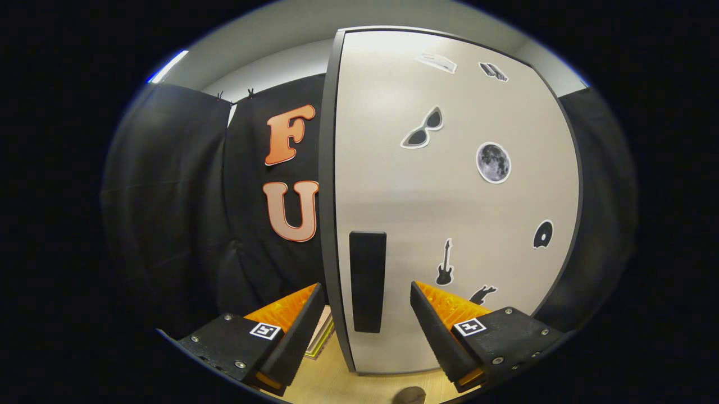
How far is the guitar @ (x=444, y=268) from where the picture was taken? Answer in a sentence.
Relative to the camera, the guitar @ (x=444, y=268) sits at a depth of 161 millimetres.
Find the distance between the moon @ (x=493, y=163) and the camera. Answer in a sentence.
The image puts the moon @ (x=493, y=163) at a depth of 140 millimetres.
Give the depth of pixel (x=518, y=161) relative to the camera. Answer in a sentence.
From the lens, pixel (x=518, y=161) is about 134 millimetres away.
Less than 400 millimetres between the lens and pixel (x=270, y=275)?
No.
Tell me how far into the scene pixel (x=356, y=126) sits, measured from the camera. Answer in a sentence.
From where the picture was taken, pixel (x=356, y=126) is about 153 millimetres away.
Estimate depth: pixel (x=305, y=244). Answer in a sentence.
The z-distance from the camera to pixel (x=305, y=244) is 787 millimetres.
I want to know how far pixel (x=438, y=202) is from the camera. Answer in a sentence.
From the lens, pixel (x=438, y=202) is about 153 millimetres away.
